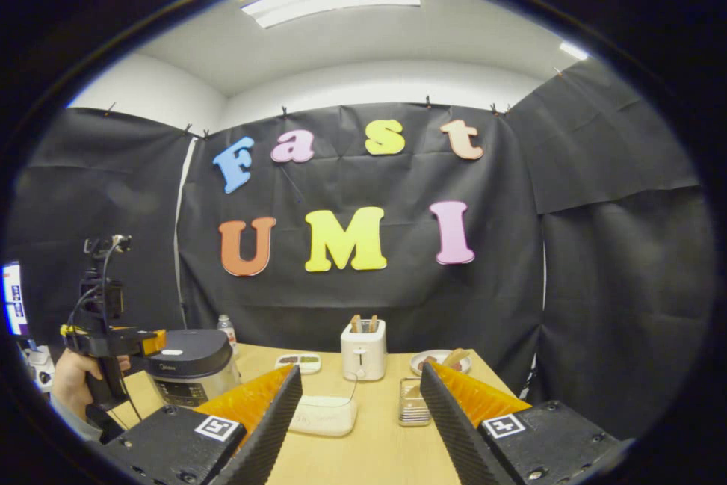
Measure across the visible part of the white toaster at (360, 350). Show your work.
True size ≈ 13.0 cm
Endpoints: (341, 350), (386, 350)
Apparent size = 386 − 341 = 45 px
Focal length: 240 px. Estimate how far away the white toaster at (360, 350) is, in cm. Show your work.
Depth = focal length × true size ÷ apparent size = 240 × 13.0 ÷ 45 = 69.3 cm
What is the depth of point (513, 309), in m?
0.907
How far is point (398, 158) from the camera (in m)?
1.033
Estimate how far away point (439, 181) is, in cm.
99.6
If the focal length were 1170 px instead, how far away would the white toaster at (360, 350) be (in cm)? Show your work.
Depth = focal length × true size ÷ apparent size = 1170 × 13.0 ÷ 45 = 338.0 cm
